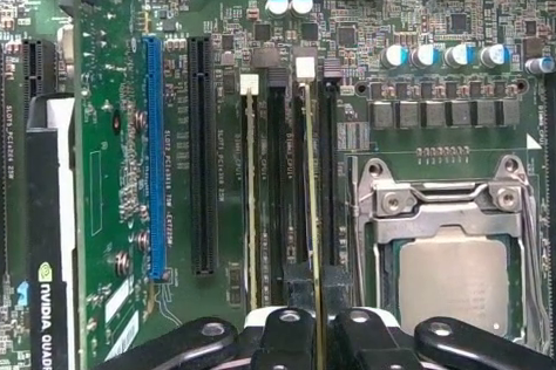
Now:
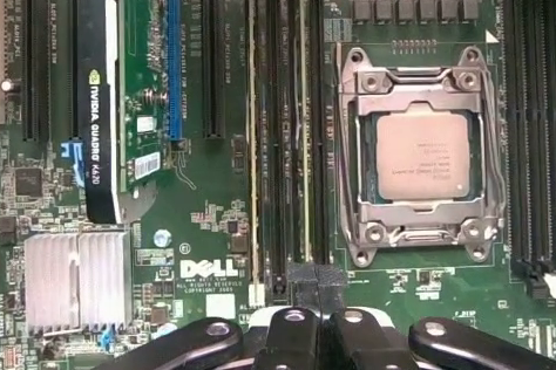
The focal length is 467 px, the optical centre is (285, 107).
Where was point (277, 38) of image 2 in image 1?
[280, 149]
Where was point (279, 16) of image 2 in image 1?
[283, 124]
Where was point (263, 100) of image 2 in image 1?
[264, 221]
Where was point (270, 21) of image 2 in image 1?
[272, 131]
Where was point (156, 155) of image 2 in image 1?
[133, 320]
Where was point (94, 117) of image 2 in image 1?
[45, 325]
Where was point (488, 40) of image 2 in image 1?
[529, 146]
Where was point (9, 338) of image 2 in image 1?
out of view
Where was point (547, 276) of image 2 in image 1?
out of view
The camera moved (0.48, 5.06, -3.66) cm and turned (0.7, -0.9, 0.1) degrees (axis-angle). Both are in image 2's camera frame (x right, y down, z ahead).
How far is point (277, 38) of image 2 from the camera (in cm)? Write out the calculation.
Same point in image 1: (280, 149)
Lens distortion: small
Without the rotation = (280, 149) rotated by (-0.7, 0.9, -0.1) degrees = (287, 155)
Shift in y = 155 − 38 = 117 px
Pixels from centre = 155 − 107 = 48 px
Depth = (focal length × move down − pixels from centre × move ahead) ÷ shift = (467 × 5.06 − 48 × (-3.66)) ÷ 117 = (2363.02 − (-175.68)) ÷ 117 = 2538.7 ÷ 117 = 21.7 cm
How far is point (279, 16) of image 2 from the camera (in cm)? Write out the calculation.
Same point in image 1: (283, 124)
Lens distortion: small
Without the rotation = (283, 124) rotated by (-0.7, 0.9, -0.1) degrees = (290, 130)
Shift in y = 130 − 16 = 114 px
Pixels from centre = 130 − 107 = 23 px
Depth = (focal length × move down − pixels from centre × move ahead) ÷ shift = (467 × 5.06 − 23 × (-3.66)) ÷ 114 = (2363.02 − (-84.18)) ÷ 114 = 2447.2 ÷ 114 = 21.5 cm
